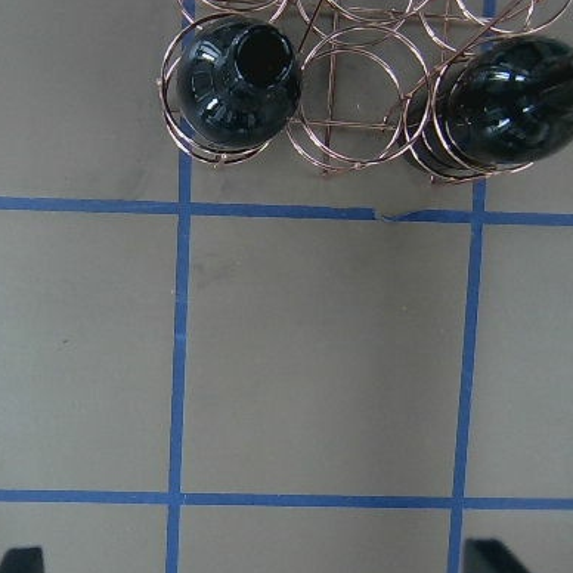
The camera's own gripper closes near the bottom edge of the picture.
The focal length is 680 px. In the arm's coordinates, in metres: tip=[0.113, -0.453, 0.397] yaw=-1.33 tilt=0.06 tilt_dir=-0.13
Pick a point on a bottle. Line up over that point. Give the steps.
Bottle: pixel (239, 70)
Spot straight below the gripper: (204, 360)
Gap right in the image ≈ 0.011 m
Gap up in the image ≈ 0.154 m
Image right, in the arm's axes = (cos(yaw), sin(yaw)) = (cos(-1.33), sin(-1.33)) = (0.238, -0.971)
Image up, in the arm's axes = (-sin(yaw), cos(yaw)) = (0.971, 0.238)
Move = gap right × image right + gap up × image up = 0.011 × (0.238, -0.971) + 0.154 × (0.971, 0.238) = (0.152, 0.026) m
New position = tip + move = (0.113, -0.453) + (0.152, 0.026) = (0.265, -0.427) m
Distance to move = √(0.152² + 0.026²) = 0.154 m
Lined up before the move (within 0.02 m)? 0.154 ≥ 0.02, so no
